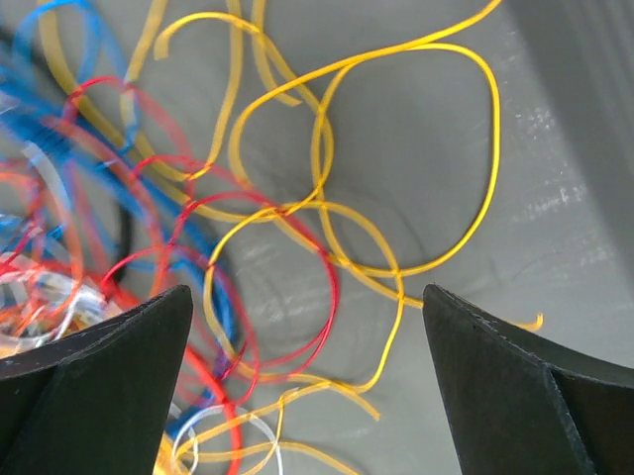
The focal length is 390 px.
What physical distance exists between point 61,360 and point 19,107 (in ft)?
0.58

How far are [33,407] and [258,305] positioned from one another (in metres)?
0.15

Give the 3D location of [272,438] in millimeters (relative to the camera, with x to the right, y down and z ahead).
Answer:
(-27, 121, 236)

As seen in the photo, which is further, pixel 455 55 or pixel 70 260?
pixel 70 260

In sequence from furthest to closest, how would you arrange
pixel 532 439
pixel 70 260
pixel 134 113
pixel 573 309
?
1. pixel 70 260
2. pixel 134 113
3. pixel 573 309
4. pixel 532 439

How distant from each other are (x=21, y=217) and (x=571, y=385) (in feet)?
0.92

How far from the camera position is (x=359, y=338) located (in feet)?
0.66

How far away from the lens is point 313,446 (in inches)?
9.09

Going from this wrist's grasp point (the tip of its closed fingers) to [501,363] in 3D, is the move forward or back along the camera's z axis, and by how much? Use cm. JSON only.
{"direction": "back", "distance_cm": 6.1}

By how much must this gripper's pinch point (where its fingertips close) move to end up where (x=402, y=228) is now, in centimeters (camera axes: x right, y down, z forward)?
(4.3, -2.6, 2.7)

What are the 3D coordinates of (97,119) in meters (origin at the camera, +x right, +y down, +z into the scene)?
(-0.113, -0.063, 0.198)

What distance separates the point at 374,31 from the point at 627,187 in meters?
0.12

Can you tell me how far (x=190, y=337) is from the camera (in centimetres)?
22.6

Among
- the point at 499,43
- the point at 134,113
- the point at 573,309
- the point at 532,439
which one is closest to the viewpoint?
the point at 532,439

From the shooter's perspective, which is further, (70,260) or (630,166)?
(70,260)

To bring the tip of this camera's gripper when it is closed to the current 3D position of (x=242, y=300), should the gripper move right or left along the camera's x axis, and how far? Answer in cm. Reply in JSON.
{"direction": "left", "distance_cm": 3.7}

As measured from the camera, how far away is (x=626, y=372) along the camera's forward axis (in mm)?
72

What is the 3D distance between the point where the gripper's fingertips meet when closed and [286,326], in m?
0.07

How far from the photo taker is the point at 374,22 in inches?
6.04

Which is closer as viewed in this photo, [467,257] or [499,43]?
[499,43]

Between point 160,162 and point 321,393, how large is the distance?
151 mm

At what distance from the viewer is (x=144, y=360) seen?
0.10 m

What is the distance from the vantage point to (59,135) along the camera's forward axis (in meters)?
0.18

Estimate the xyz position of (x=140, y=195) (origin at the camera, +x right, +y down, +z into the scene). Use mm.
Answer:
(-93, -24, 203)

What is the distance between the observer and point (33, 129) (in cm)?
18.0

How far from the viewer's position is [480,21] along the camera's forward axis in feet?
0.47

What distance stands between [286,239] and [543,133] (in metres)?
0.12
